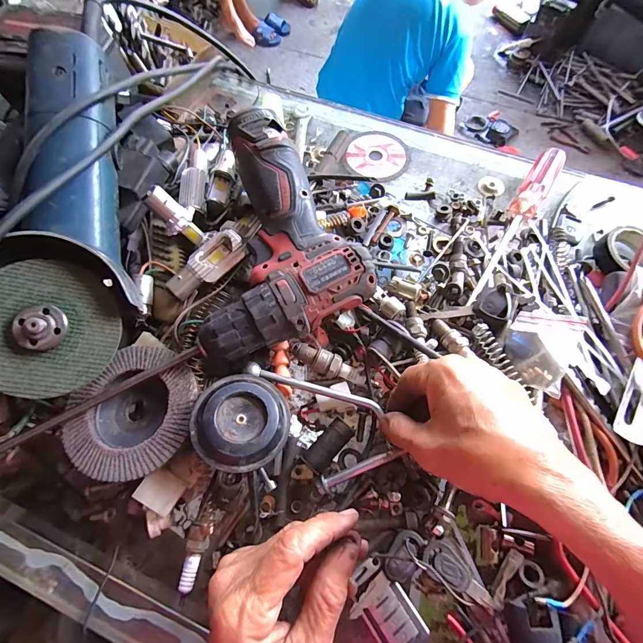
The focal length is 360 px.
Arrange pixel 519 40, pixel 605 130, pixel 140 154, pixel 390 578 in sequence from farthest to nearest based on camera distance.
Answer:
pixel 519 40 → pixel 605 130 → pixel 140 154 → pixel 390 578

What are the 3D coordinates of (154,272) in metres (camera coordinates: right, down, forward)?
(-0.144, -0.042, 0.306)

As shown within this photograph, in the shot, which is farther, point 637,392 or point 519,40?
point 519,40

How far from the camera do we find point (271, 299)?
26.1 centimetres

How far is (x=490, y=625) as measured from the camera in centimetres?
23.9

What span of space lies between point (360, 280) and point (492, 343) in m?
0.12

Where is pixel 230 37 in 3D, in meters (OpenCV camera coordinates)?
(-0.538, -1.676, 2.099)

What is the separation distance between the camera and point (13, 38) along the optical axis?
336 mm

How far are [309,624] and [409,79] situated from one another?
4.668ft

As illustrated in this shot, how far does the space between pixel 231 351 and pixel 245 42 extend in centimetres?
232.6

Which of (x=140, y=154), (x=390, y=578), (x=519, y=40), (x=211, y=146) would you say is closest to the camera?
(x=390, y=578)

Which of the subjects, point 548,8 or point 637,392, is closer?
point 637,392

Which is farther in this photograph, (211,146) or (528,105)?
(528,105)

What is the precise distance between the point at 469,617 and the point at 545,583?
0.06m

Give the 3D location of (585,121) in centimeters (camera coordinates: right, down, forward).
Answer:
(140.6, -106.2, 189.5)

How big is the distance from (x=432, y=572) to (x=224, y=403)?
18.2 centimetres

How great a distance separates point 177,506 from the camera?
0.881 feet

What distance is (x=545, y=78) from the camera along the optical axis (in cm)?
201.2

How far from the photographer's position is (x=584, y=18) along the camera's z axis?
1983 millimetres

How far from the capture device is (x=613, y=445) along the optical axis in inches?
10.13

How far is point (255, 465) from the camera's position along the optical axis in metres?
0.24

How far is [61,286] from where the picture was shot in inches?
9.27

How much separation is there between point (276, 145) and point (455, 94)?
120.8 centimetres
